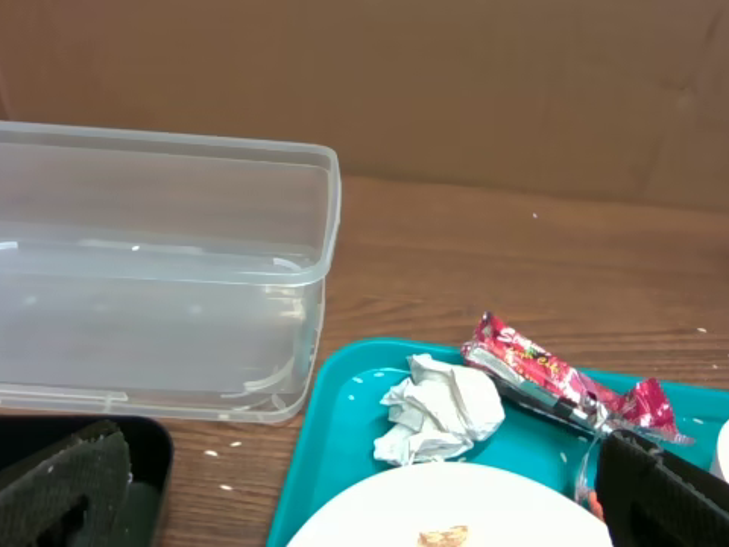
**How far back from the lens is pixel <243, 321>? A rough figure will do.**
approx. 36cm

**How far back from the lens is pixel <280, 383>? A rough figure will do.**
approx. 30cm

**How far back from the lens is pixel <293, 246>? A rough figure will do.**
approx. 43cm

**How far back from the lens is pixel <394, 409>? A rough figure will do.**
approx. 28cm

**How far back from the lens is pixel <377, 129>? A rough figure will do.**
approx. 59cm

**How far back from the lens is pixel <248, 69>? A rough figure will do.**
approx. 56cm

